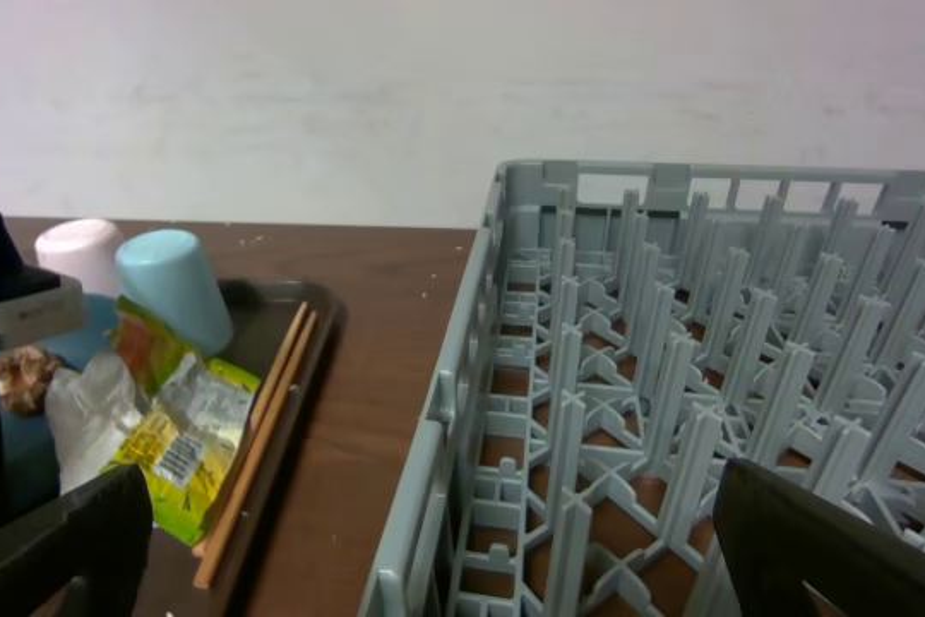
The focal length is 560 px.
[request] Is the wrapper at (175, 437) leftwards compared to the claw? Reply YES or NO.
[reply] YES
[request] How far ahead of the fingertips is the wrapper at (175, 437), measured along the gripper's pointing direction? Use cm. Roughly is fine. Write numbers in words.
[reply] sixteen centimetres
